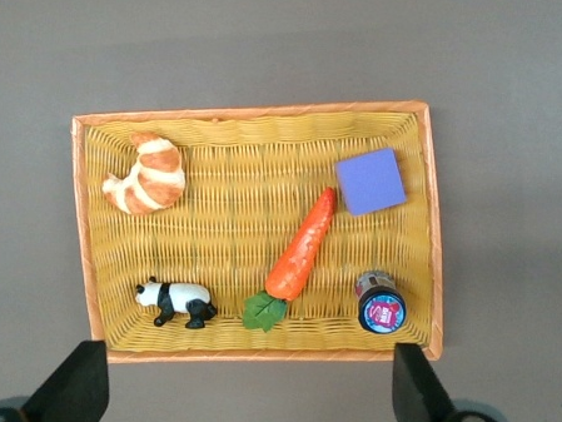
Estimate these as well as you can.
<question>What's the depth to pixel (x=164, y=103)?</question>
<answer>590 mm</answer>
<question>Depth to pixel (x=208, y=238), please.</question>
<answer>600 mm</answer>
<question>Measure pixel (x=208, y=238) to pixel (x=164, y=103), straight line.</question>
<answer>175 mm</answer>
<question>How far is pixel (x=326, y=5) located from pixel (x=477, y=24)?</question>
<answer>180 mm</answer>
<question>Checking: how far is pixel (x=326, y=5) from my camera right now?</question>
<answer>567 mm</answer>
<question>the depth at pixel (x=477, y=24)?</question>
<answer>559 mm</answer>
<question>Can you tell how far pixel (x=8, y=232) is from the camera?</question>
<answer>619 mm</answer>
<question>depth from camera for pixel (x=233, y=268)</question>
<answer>603 mm</answer>
